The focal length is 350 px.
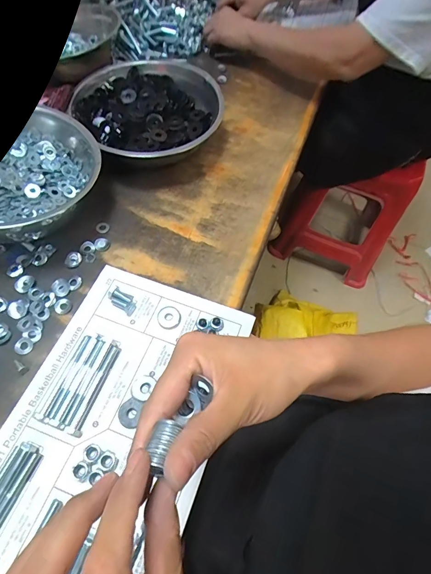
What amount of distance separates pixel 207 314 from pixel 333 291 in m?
1.04

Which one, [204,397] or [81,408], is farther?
[81,408]

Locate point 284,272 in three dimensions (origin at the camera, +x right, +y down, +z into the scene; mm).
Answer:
(279, -60, 1392)

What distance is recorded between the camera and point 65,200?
536 millimetres

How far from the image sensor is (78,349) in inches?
17.00

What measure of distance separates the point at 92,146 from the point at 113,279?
208mm

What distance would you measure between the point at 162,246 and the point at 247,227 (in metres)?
0.14

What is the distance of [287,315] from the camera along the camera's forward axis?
3.364 feet

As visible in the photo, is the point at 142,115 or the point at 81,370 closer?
the point at 81,370

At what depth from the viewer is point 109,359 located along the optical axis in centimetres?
42.7

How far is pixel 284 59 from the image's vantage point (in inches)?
27.72

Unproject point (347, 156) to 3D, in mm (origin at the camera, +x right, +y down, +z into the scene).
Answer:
(392, -390, 1030)

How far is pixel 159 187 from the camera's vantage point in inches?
22.70

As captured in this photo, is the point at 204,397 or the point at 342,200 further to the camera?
the point at 342,200

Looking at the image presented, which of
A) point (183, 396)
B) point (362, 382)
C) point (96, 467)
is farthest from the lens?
point (96, 467)

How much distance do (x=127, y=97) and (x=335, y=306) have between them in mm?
1080

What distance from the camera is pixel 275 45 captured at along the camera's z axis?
707mm

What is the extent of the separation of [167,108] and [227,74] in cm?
21.9

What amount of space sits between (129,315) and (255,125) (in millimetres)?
446

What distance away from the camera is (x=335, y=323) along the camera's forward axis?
1.09 metres

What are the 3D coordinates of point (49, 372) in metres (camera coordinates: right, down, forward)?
(-0.202, 0.104, 0.421)

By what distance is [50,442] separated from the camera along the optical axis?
38.4 cm

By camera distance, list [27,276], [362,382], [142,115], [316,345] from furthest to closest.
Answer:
[142,115], [27,276], [362,382], [316,345]
